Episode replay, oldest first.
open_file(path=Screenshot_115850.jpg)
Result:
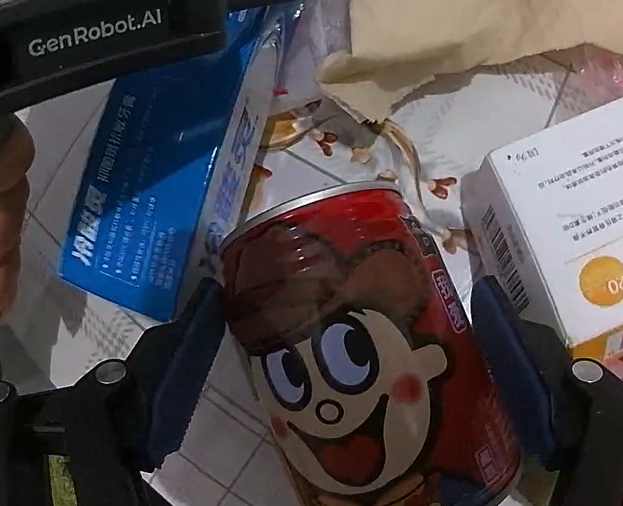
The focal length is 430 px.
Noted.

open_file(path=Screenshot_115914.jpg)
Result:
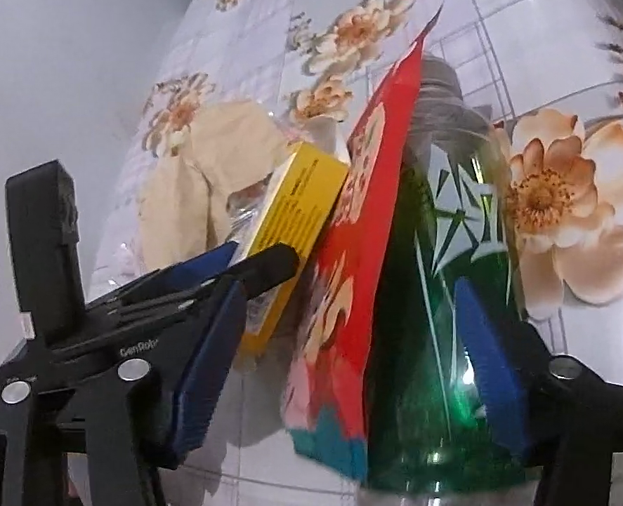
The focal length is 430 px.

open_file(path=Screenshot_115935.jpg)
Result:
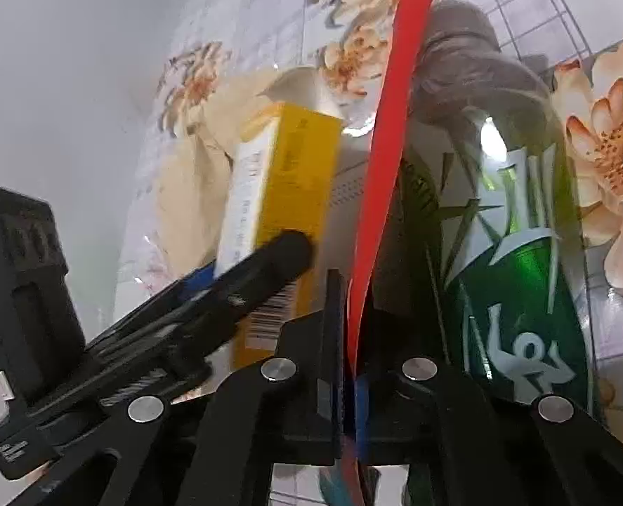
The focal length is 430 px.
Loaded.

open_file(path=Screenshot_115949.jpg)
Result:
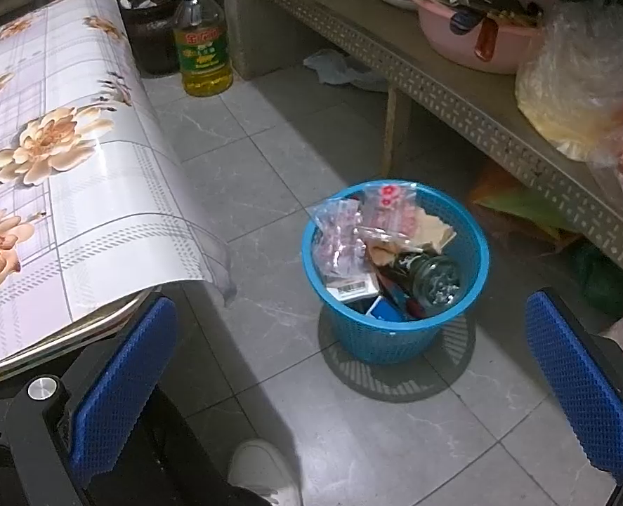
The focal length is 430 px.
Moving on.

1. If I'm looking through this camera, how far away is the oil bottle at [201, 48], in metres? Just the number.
1.079
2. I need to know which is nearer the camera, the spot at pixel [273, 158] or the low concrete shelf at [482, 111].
low concrete shelf at [482, 111]
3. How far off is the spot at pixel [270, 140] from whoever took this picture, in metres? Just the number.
1.057
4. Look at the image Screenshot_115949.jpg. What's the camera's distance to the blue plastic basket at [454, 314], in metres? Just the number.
0.496
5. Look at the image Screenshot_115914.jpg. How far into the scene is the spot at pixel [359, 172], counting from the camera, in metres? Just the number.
0.186
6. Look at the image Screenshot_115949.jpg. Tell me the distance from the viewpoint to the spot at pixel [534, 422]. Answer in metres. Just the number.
0.596
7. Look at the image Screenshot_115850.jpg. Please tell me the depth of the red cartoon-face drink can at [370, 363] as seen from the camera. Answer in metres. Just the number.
0.092
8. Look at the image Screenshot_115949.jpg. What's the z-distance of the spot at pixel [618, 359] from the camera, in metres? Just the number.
0.074
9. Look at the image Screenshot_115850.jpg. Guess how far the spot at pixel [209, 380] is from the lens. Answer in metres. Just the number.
0.139
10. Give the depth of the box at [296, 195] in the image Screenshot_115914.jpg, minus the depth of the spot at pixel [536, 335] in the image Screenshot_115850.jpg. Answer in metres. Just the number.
0.133
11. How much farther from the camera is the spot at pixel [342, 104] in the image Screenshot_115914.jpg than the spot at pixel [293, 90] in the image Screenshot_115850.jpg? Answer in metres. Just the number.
0.162
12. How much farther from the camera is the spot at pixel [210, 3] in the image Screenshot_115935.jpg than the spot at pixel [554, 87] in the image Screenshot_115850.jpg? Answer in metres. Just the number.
0.405
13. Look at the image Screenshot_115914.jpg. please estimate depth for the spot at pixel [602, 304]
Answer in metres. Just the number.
0.153
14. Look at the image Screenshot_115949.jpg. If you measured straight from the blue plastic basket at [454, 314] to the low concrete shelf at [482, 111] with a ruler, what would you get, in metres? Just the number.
0.264
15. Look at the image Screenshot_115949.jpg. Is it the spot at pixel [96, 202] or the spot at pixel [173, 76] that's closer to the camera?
spot at pixel [96, 202]
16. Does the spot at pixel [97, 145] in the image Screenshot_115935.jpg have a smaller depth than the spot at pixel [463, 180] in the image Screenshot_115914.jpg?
no
